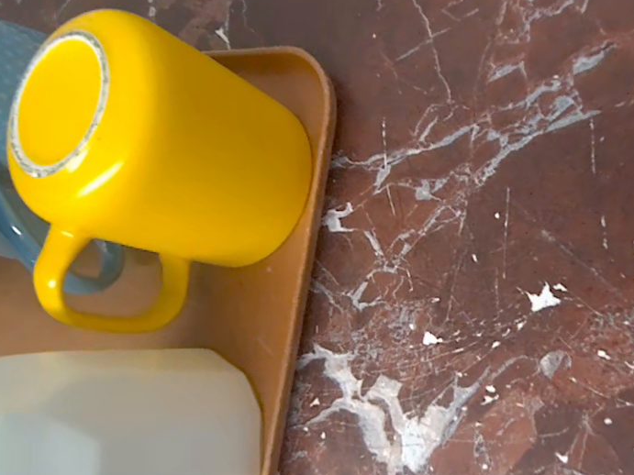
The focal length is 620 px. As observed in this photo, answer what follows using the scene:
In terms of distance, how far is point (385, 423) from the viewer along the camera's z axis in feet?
0.846

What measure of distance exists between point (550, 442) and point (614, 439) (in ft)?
0.077

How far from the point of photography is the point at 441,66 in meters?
0.273

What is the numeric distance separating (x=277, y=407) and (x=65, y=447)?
0.264 feet

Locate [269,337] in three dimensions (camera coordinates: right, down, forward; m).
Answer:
(-0.018, 0.044, 0.296)

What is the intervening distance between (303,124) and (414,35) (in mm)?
67

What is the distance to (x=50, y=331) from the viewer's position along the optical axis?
389mm

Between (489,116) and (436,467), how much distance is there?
136mm

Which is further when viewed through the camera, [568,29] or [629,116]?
[568,29]

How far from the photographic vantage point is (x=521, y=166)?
242 millimetres

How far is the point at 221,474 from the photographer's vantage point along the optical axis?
0.872 feet

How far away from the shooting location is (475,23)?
267 millimetres

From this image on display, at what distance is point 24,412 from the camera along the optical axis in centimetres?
22.1

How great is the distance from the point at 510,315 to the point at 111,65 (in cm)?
16.7

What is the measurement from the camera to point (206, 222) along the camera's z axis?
26.6 cm

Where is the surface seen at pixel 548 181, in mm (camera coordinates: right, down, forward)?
(93, -21, 234)

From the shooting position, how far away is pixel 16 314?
41.0 centimetres

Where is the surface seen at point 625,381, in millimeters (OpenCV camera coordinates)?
(111, 49, 204)

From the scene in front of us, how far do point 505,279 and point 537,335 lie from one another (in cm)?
2.5
